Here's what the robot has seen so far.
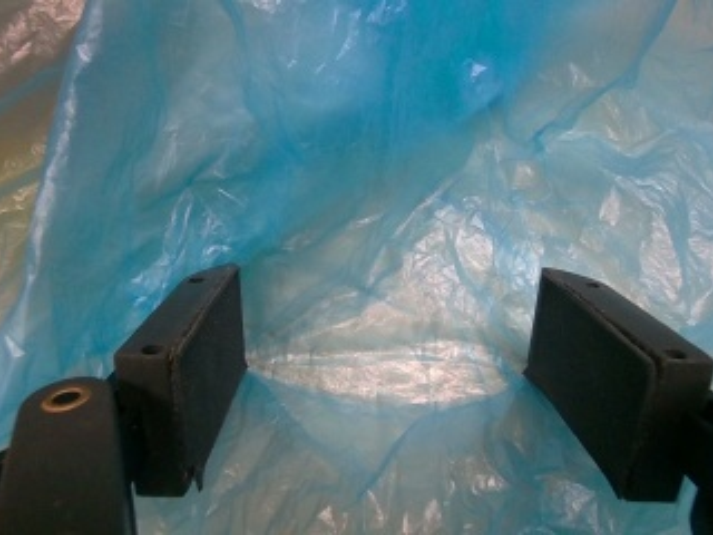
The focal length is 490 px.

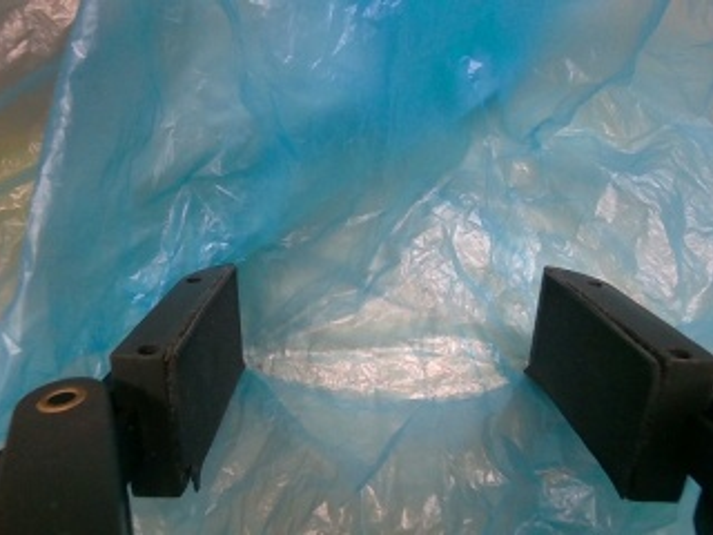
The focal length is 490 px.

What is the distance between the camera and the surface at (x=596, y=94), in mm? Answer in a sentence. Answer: The camera sees the surface at (x=596, y=94) at a depth of 152 millimeters.
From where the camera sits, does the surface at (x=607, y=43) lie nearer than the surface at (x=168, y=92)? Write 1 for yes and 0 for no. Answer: 0
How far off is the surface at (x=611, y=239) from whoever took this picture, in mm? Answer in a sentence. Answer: The estimated depth of the surface at (x=611, y=239) from the camera is 112 millimeters.
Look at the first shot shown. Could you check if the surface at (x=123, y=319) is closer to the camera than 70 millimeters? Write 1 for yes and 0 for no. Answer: 0
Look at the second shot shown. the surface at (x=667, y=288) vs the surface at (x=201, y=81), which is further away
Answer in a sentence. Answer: Between the surface at (x=667, y=288) and the surface at (x=201, y=81), the object deeper in the scene is the surface at (x=201, y=81).
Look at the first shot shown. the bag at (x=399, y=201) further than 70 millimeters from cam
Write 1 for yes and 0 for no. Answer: 1
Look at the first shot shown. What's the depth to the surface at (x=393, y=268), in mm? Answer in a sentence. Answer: From the lens, the surface at (x=393, y=268) is about 119 millimeters away.
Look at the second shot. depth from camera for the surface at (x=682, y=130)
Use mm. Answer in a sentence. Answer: The picture puts the surface at (x=682, y=130) at a depth of 145 millimeters.
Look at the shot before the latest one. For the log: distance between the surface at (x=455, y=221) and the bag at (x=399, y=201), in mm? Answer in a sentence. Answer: distance from the surface at (x=455, y=221) to the bag at (x=399, y=201) is roughly 16 millimeters
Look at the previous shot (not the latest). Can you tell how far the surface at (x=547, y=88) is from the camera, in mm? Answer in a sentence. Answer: The surface at (x=547, y=88) sits 153 millimeters from the camera.
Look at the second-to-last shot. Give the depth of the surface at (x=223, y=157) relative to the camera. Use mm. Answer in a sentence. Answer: Seen from the camera, the surface at (x=223, y=157) lies at a depth of 133 millimeters.
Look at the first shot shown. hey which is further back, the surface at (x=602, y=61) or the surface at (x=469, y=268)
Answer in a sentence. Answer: Between the surface at (x=602, y=61) and the surface at (x=469, y=268), the greater distance from the camera belongs to the surface at (x=602, y=61).
